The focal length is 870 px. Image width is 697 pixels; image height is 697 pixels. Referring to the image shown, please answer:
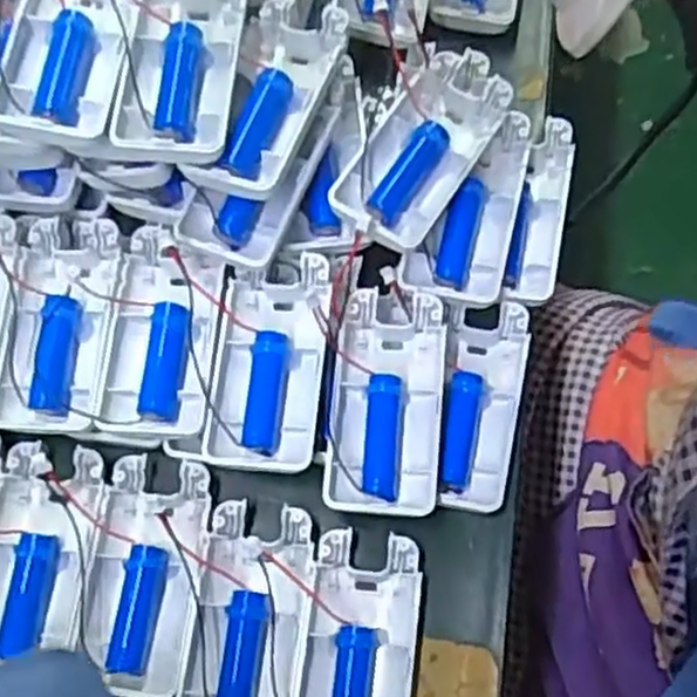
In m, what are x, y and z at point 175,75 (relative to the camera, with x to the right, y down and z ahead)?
(-0.070, -0.110, 0.363)

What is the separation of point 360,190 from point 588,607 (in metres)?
0.275

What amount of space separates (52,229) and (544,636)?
0.371 meters

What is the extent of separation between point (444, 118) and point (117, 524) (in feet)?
0.761

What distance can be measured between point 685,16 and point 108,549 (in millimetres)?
285

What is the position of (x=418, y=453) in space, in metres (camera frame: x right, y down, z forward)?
(0.030, 0.044, 0.364)

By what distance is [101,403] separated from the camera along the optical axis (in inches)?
14.44

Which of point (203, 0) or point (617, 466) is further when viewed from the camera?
point (617, 466)

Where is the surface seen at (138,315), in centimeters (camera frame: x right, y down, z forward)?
(-9.0, -1.4, 38.3)

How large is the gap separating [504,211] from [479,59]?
90mm

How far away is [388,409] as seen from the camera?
1.184ft

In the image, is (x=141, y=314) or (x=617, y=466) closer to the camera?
(x=141, y=314)

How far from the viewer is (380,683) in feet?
1.142

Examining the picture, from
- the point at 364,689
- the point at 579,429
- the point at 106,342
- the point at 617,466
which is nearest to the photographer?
the point at 364,689

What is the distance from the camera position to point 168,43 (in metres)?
0.362

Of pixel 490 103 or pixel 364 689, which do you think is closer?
pixel 364 689

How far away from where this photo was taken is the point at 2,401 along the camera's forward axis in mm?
372

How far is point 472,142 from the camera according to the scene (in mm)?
406

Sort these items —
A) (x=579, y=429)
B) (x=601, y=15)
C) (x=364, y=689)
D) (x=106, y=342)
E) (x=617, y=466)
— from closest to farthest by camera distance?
(x=601, y=15)
(x=364, y=689)
(x=106, y=342)
(x=617, y=466)
(x=579, y=429)

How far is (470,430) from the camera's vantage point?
37.2 centimetres

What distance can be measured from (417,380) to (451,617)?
0.101 metres

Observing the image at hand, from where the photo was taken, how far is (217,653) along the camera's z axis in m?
0.348

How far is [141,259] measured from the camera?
0.393 metres
